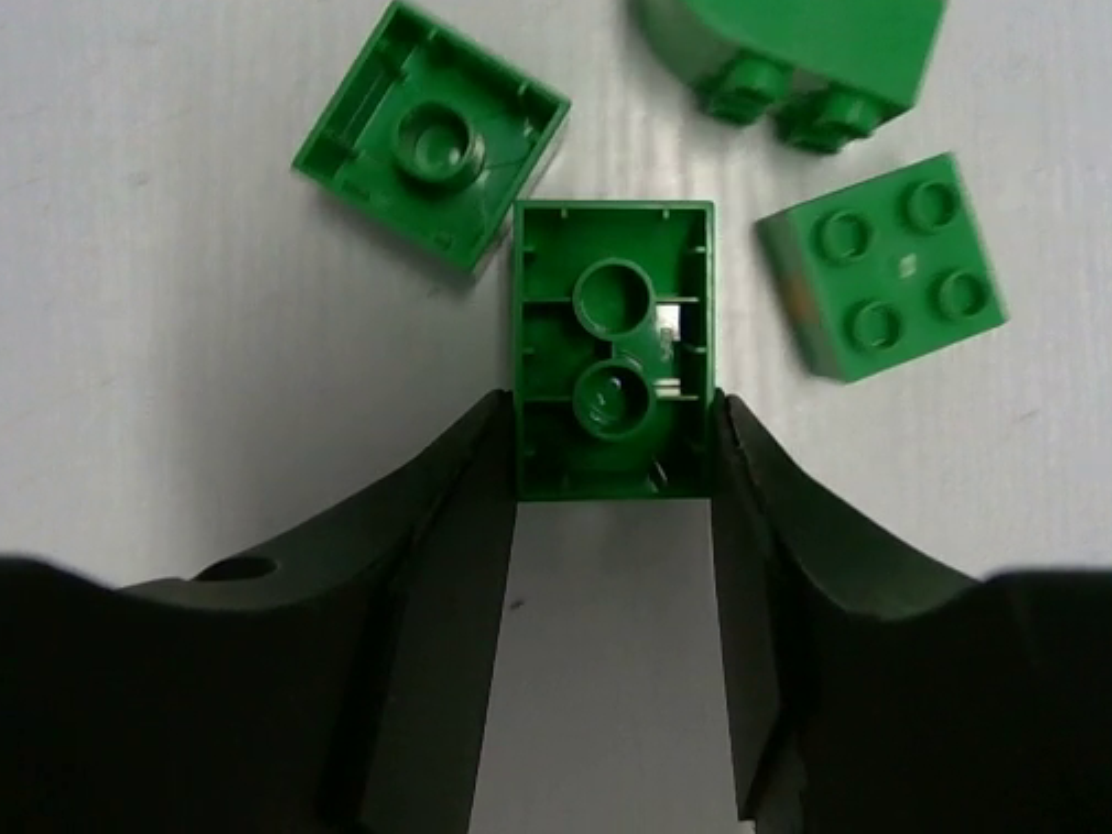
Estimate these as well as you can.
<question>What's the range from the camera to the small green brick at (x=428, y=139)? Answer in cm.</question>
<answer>13.5 centimetres</answer>
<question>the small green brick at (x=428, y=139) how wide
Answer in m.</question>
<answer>0.030 metres</answer>
